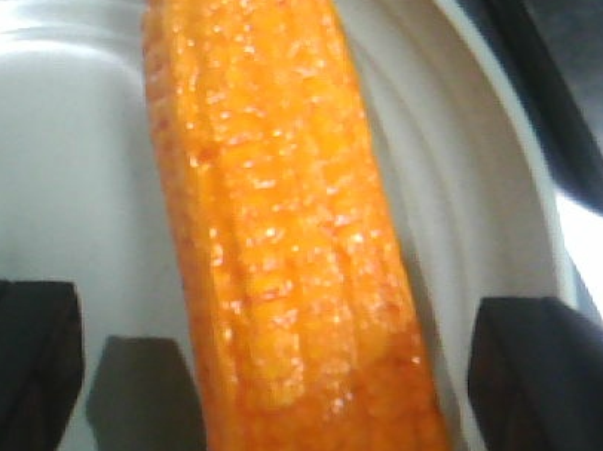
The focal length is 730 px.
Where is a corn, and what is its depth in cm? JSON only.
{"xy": [330, 448], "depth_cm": 11.0}
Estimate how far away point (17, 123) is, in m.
0.154
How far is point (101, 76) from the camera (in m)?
0.156
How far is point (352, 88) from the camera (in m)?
0.125
